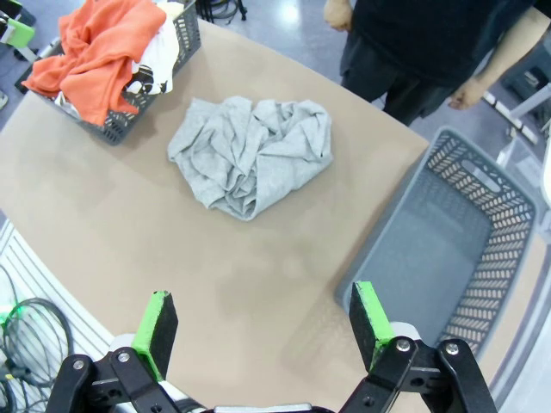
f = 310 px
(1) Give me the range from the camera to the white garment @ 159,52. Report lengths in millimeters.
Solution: Maybe 426mm.
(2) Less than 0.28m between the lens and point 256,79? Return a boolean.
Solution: False
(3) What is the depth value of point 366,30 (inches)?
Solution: Roughly 25.2in from the viewpoint.
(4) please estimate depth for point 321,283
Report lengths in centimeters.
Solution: Roughly 47.4cm from the viewpoint.
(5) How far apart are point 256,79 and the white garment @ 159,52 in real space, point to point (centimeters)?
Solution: It comes to 18.8cm.
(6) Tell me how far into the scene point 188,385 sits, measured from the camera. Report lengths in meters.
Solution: The depth is 0.441m.
